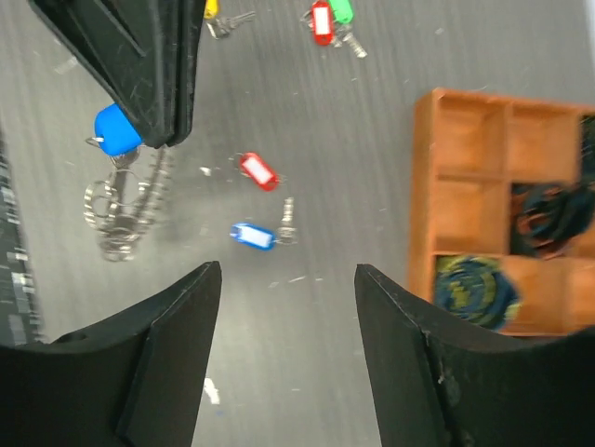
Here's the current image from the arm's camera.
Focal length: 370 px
Query: Would a student be correct in claiming the camera is closer to the red-tagged key located at [257, 171] than to the blue-tagged key located at [115, 130]?
Result: No.
Query: Tapping the blue-tagged key located at [115, 130] on its right side as the camera sees it: will that move the blue-tagged key located at [115, 130] away from the red-tagged key located at [257, 171]?
Result: Yes.
Query: Loading items starting from the right side of the image, is the blue-tagged key located at [115, 130] loaded after or before the red-tagged key located at [257, 171]?
Result: After.
